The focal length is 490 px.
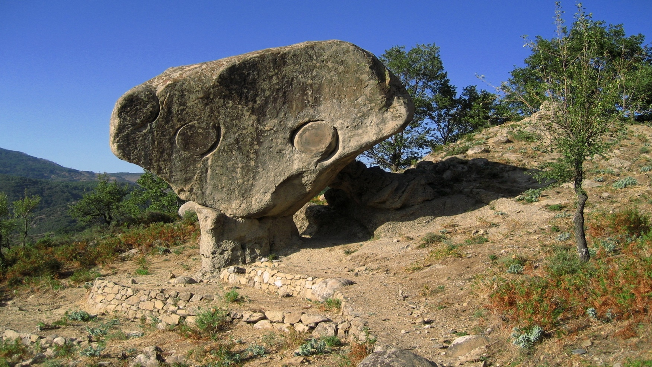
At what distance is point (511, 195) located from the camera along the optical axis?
1524cm

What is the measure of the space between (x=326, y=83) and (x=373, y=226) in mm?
4558

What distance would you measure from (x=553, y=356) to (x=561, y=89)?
5474mm

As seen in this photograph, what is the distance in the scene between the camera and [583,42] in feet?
31.9

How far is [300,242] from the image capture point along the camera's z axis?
14.3m

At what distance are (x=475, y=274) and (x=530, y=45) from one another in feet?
15.0

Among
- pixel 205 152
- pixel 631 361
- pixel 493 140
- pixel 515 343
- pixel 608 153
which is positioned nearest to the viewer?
pixel 631 361

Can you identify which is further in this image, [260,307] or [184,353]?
[260,307]

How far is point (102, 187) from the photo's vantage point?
2861cm

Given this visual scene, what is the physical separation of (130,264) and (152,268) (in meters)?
1.26

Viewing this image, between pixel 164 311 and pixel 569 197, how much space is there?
11.2 meters

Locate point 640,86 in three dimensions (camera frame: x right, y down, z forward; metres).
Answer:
(6.95, -2.13, 10.75)

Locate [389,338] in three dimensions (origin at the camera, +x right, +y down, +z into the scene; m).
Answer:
(0.99, 2.43, 7.69)

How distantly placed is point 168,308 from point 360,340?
4711mm

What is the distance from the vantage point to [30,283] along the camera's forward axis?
14678 millimetres

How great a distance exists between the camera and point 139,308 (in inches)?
433

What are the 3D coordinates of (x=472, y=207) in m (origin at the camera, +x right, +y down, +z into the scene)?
(4.29, 0.70, 14.30)

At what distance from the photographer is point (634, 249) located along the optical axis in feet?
28.4

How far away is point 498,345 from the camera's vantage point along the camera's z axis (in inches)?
274

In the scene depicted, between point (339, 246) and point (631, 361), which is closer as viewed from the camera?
point (631, 361)

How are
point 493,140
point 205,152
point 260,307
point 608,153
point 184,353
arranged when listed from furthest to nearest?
point 493,140
point 608,153
point 205,152
point 260,307
point 184,353

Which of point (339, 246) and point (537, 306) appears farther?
point (339, 246)

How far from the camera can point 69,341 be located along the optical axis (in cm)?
924
